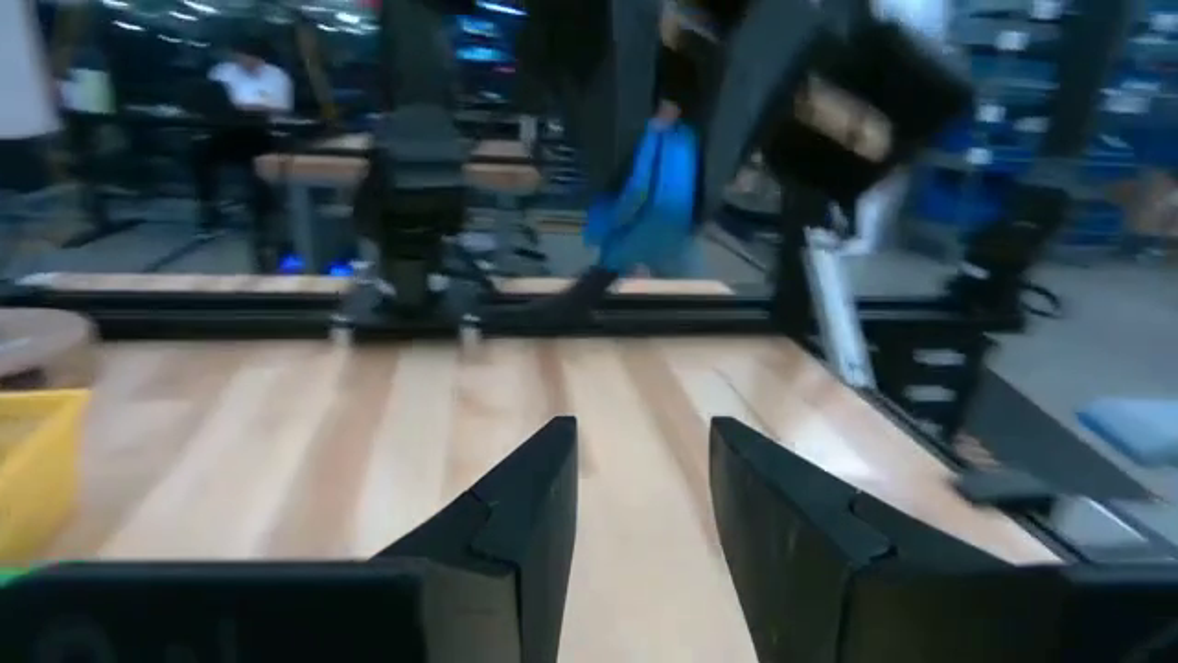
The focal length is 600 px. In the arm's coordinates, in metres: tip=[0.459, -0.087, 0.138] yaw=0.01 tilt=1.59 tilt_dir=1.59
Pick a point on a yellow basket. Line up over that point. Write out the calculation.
Yellow basket: at (39, 413)
Spot straight below the gripper: below the image
Error right in the image: about -0.276 m
Error up in the image: about 0.161 m
Image right, in the arm's axes = (cos(yaw), sin(yaw)) = (cos(0.01), sin(0.01)) = (1.000, 0.010)
Image up, in the arm's axes = (-sin(yaw), cos(yaw)) = (-0.010, 1.000)
Move = error right * image right + error up * image up = -0.276 * (1.000, 0.010) + 0.161 * (-0.010, 1.000) = (-0.278, 0.158) m
New position = tip + move = (0.459, -0.087) + (-0.278, 0.158) = (0.181, 0.071) m
Length of the move = sqrt((-0.278)^2 + 0.158^2) = 0.320 m
Lined up before moving (within 0.02 m)? 0.320 >= 0.02, so no
